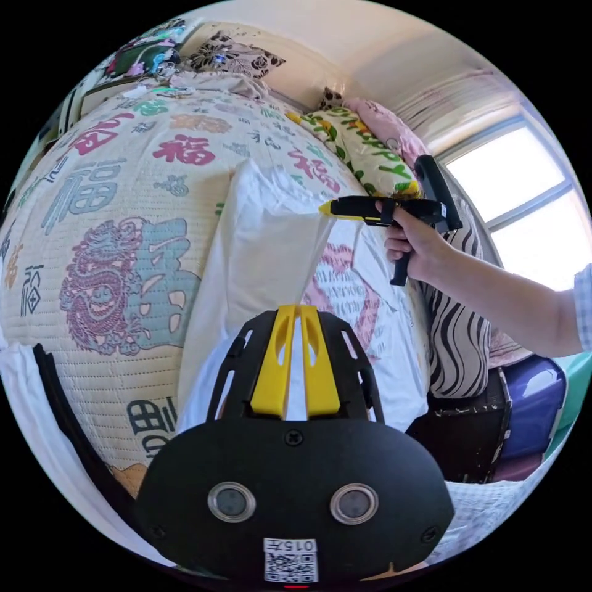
How much distance separates the camera from the surface at (x=374, y=163)? No need to be exact.
Answer:
The camera depth at the surface at (x=374, y=163) is 0.64 m.
How far does the surface at (x=148, y=354) lie from the point of view of this shot? No need to be exact.
Answer:
From the viewpoint of this photo, the surface at (x=148, y=354) is 0.12 m away.
Say how much deeper the surface at (x=230, y=249) sits than the surface at (x=150, y=322). No need to be exact.
Answer:
Relative to the surface at (x=150, y=322), the surface at (x=230, y=249) is further back by 0.07 m.
I want to know how far the surface at (x=404, y=259) is from the camera. No need to be exact.
Answer:
From the lens, the surface at (x=404, y=259) is about 0.21 m away.
